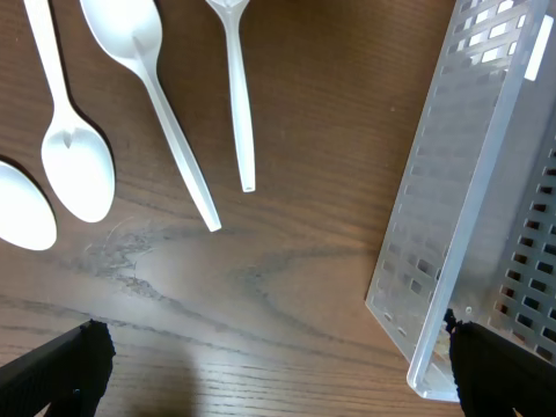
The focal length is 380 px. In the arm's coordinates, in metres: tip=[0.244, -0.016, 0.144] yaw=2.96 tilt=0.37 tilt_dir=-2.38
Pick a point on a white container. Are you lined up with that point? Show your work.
White container: at (514, 242)
Going straight down, the gripper lands at: (221, 222)
Gap right in the picture ≈ 0.223 m
Gap up in the picture ≈ -0.021 m
Picture right, in the arm's axes = (cos(yaw), sin(yaw)) = (cos(2.96), sin(2.96)) = (-0.984, 0.181)
Picture up, in the arm's axes = (-sin(yaw), cos(yaw)) = (-0.181, -0.984)
Move = gap right × picture right + gap up × picture up = 0.223 × (-0.984, 0.181) + (-0.021) × (-0.181, -0.984) = (-0.216, 0.061) m
Goal = tip + move = (0.244, -0.016) + (-0.216, 0.061) = (0.028, 0.045) m
Distance to move = √((-0.216)² + 0.061²) = 0.224 m
Lined up (within 0.02 m)? 0.224 ≥ 0.02, so no
